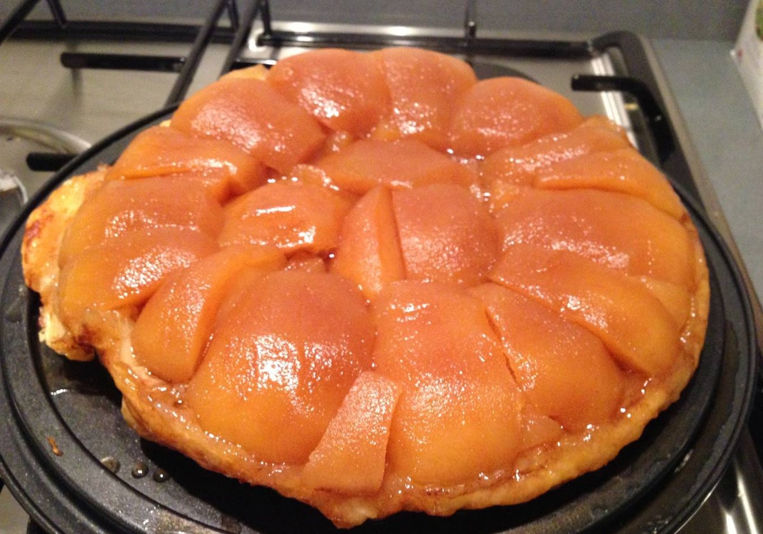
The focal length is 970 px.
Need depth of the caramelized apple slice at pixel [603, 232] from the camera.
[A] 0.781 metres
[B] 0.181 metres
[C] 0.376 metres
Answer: C
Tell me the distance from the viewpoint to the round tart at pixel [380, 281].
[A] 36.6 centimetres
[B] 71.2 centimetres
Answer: A
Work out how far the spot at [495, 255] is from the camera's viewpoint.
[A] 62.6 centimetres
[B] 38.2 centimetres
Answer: B
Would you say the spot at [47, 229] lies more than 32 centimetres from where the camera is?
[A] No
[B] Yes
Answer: B
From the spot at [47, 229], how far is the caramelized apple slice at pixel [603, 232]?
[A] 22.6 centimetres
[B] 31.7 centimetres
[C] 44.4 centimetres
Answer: A
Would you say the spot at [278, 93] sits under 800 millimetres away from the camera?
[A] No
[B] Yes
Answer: B
